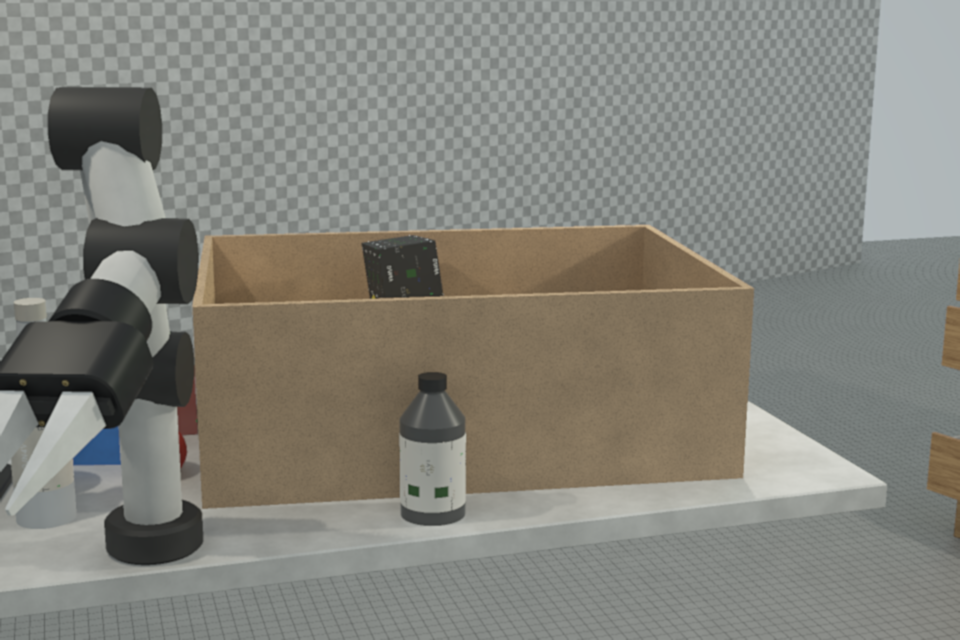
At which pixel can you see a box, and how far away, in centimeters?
(402,268), 152.6 centimeters

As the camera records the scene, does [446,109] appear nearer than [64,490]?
No

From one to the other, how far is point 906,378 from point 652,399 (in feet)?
11.137

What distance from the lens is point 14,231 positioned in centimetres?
408.4

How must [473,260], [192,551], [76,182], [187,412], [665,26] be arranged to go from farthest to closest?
[665,26]
[76,182]
[473,260]
[187,412]
[192,551]

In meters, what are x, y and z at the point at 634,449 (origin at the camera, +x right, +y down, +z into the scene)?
(0.171, 0.143, 1.477)

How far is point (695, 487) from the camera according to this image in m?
1.480

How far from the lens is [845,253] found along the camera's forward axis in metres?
6.455

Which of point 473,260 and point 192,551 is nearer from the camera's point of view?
point 192,551

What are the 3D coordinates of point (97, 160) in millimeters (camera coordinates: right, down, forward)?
(-319, -133, 1111)

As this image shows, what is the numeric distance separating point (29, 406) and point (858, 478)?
93.4cm

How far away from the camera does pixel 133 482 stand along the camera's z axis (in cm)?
127.2

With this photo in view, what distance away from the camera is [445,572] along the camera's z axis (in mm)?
3066

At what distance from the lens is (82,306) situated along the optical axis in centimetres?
101.2

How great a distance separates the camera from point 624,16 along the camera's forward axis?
17.513 ft

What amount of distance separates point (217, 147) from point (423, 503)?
3.253m

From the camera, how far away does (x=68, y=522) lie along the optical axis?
1.372 meters

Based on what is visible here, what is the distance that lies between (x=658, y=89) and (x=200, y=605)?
334.6 centimetres
